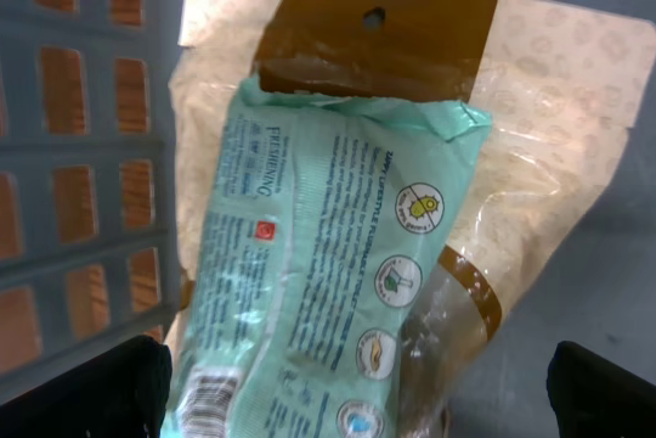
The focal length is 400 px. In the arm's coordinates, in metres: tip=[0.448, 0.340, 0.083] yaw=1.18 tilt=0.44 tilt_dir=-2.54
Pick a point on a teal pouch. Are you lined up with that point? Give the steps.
Teal pouch: pixel (345, 169)
Where the gripper would land: (360, 344)
Gap right in the image ≈ -0.009 m
Gap up in the image ≈ 0.044 m
Image right, in the arm's axes = (cos(yaw), sin(yaw)) = (cos(1.18), sin(1.18)) = (0.381, 0.925)
Image up, in the arm's axes = (-sin(yaw), cos(yaw)) = (-0.925, 0.381)
Move = gap right * image right + gap up * image up = -0.009 * (0.381, 0.925) + 0.044 * (-0.925, 0.381) = (-0.044, 0.008) m
Target = tip + move = (0.448, 0.340) + (-0.044, 0.008) = (0.404, 0.348) m
Distance to move = sqrt((-0.044)^2 + 0.008^2) = 0.045 m
Lined up (within 0.02 m)? 0.045 >= 0.02, so no
